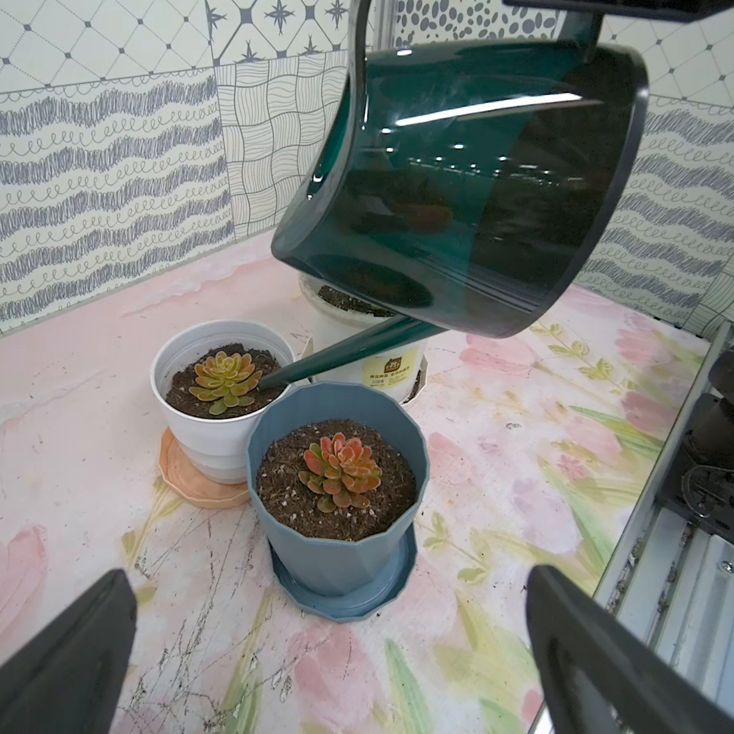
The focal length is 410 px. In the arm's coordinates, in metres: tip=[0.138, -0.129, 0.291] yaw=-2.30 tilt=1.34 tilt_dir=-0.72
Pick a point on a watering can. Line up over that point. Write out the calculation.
Watering can: at (450, 210)
Spot straight below the gripper: below the image
Gap right in the image ≈ 0.059 m
Gap up in the image ≈ 0.163 m
Image right, in the arm's axes = (cos(yaw), sin(yaw)) = (cos(-2.30), sin(-2.30)) = (-0.666, -0.746)
Image up, in the arm's axes = (-sin(yaw), cos(yaw)) = (0.746, -0.666)
Move = gap right * image right + gap up * image up = 0.059 * (-0.666, -0.746) + 0.163 * (0.746, -0.666) = (0.082, -0.153) m
New position = tip + move = (0.138, -0.129) + (0.082, -0.153) = (0.220, -0.282) m
Distance to move = sqrt(0.082^2 + (-0.153)^2) = 0.174 m
Lined up to begin with (within 0.02 m)? 0.174 >= 0.02, so no
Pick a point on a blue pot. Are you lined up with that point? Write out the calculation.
Blue pot: at (332, 567)
Spot straight below the gripper: below the image
Gap right in the image ≈ -0.001 m
Gap up in the image ≈ 0.091 m
Image right, in the arm's axes = (cos(yaw), sin(yaw)) = (cos(-2.30), sin(-2.30)) = (-0.666, -0.746)
Image up, in the arm's axes = (-sin(yaw), cos(yaw)) = (0.746, -0.666)
Move = gap right * image right + gap up * image up = -0.001 * (-0.666, -0.746) + 0.091 * (0.746, -0.666) = (0.069, -0.060) m
New position = tip + move = (0.138, -0.129) + (0.069, -0.060) = (0.207, -0.189) m
Distance to move = sqrt(0.069^2 + (-0.060)^2) = 0.091 m
Lined up (within 0.02 m)? 0.091 >= 0.02, so no
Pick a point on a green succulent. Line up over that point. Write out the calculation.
Green succulent: at (226, 375)
Spot straight below the gripper: below the image
Gap right in the image ≈ -0.096 m
Gap up in the image ≈ 0.235 m
Image right, in the arm's axes = (cos(yaw), sin(yaw)) = (cos(-2.30), sin(-2.30)) = (-0.666, -0.746)
Image up, in the arm's axes = (-sin(yaw), cos(yaw)) = (0.746, -0.666)
Move = gap right * image right + gap up * image up = -0.096 * (-0.666, -0.746) + 0.235 * (0.746, -0.666) = (0.239, -0.085) m
New position = tip + move = (0.138, -0.129) + (0.239, -0.085) = (0.377, -0.214) m
Distance to move = sqrt(0.239^2 + (-0.085)^2) = 0.254 m
Lined up to begin with (within 0.02 m)? 0.254 >= 0.02, so no
